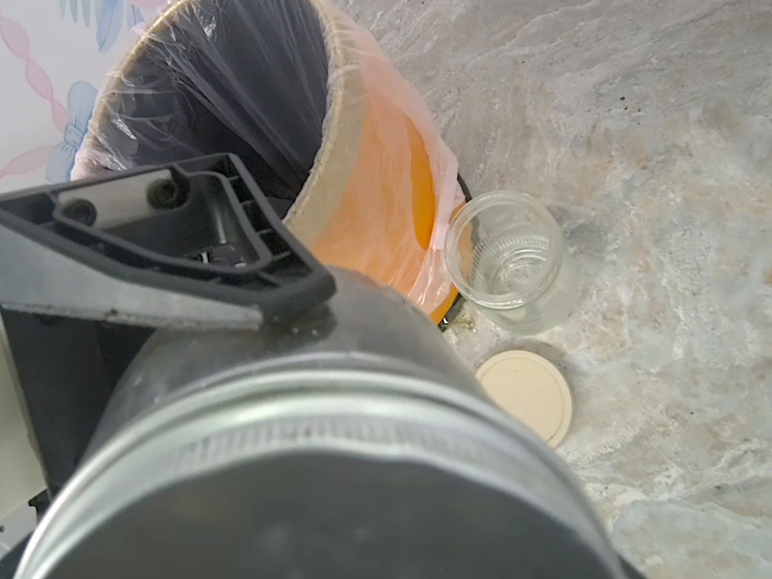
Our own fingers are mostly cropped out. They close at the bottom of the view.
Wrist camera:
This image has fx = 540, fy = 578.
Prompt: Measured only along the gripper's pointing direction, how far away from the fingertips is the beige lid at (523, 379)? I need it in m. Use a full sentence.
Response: The beige lid at (523, 379) lies ahead of the gripper tips, along the gripper axis, by 0.301 m.

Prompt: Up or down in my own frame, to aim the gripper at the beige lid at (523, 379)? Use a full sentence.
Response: In the tool frame, pointing straight at the beige lid at (523, 379) requires the gripper to move down.

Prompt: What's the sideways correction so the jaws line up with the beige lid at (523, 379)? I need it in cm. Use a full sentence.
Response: Measured sideways from the fingers, the position of the beige lid at (523, 379) is 16.7 cm to the right.

